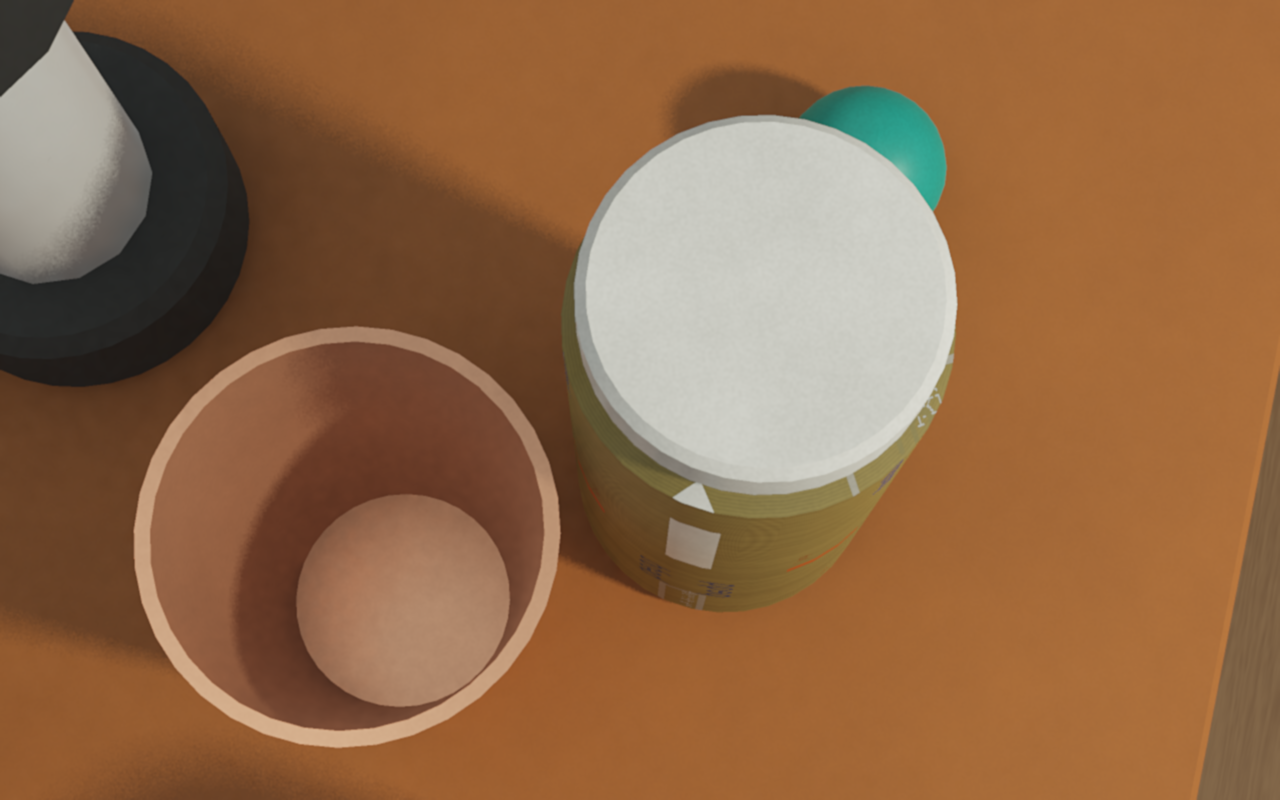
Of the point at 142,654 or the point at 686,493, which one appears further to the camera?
the point at 142,654

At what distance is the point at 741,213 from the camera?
0.330 m

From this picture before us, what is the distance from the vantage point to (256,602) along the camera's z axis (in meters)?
0.433

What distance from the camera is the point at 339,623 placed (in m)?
0.463

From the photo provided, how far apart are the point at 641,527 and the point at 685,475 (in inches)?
2.26

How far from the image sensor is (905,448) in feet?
1.115

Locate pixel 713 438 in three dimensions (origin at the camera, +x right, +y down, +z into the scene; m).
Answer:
(0.012, 0.006, 0.321)

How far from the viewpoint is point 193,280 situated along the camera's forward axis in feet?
1.490

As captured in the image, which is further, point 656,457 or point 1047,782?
point 1047,782

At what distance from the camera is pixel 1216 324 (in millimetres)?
486

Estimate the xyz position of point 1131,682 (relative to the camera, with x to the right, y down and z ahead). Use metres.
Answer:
(0.117, 0.067, 0.465)

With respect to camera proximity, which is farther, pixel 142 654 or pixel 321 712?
pixel 142 654

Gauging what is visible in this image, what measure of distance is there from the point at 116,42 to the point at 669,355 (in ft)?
0.684

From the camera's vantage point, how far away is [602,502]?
1.320 ft

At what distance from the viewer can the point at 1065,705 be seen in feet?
1.521

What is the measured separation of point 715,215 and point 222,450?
0.124 m
